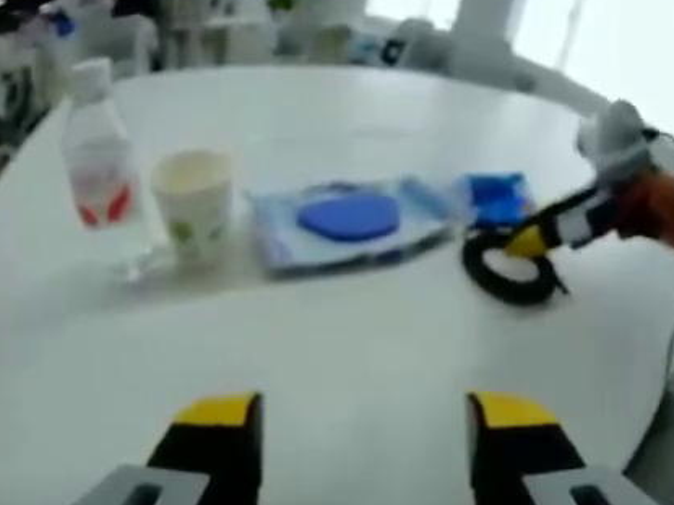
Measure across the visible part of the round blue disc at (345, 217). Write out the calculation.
Actual size ~ 9.8 cm
Endpoints: (298, 217), (398, 217)
Size in the image = 398 - 298 = 100 px
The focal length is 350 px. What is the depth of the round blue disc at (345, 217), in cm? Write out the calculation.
Depth = focal length * actual size / size in the image = 350 * 9.8 / 100 = 34.3 cm
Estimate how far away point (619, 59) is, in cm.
157.4
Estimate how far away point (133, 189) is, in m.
0.200
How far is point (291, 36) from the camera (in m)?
2.132
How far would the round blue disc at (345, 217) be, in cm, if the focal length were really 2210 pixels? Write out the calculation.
Depth = focal length * actual size / size in the image = 2210 * 9.8 / 100 = 216.6 cm
